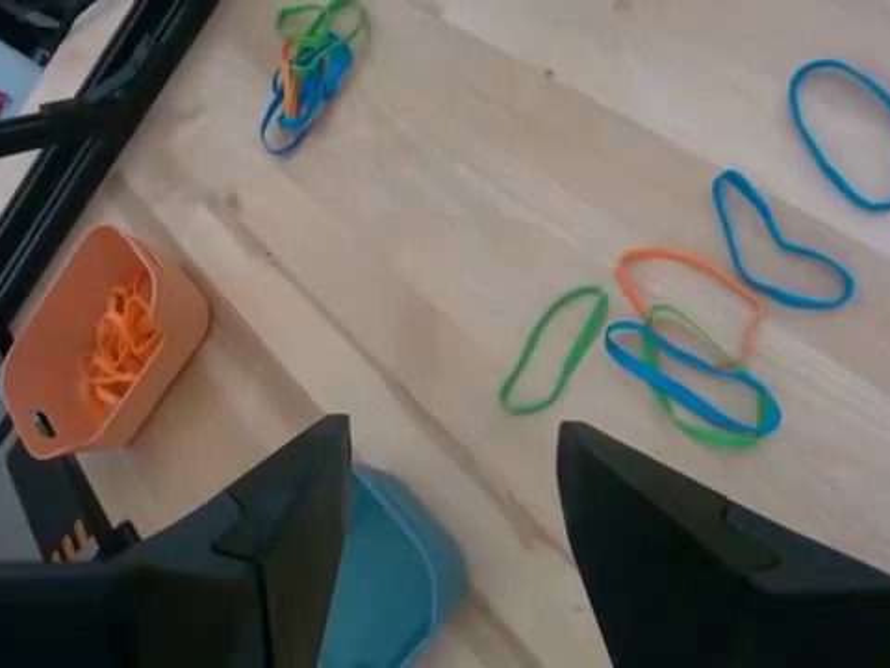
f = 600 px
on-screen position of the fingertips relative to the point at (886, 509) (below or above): Above.
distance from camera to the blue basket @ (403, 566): 322 mm.
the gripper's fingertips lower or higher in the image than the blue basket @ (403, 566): Higher.
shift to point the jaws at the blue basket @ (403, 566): Left by 10 mm, then down by 173 mm.
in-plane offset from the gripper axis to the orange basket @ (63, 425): Left by 258 mm, then down by 158 mm.
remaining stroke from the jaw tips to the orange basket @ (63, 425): 288 mm.
